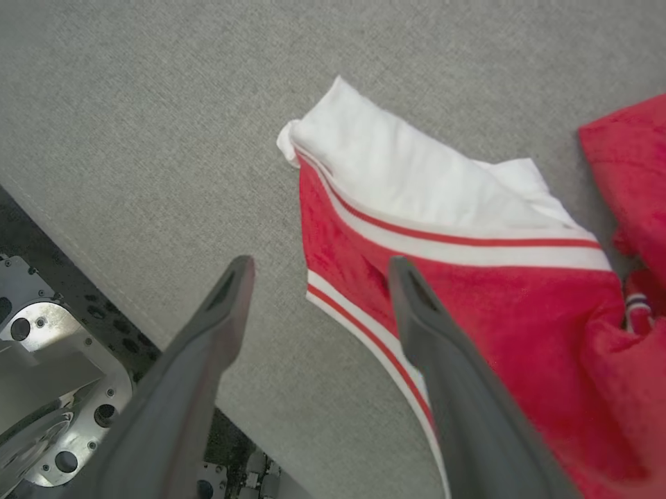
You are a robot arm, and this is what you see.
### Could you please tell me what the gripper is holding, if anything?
It isn't holding anything.

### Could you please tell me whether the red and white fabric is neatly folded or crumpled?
The red and white fabric is lying loosely crumpled.

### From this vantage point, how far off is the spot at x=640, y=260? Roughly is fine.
About 0.17 m

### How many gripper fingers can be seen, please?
Two gripper fingers.

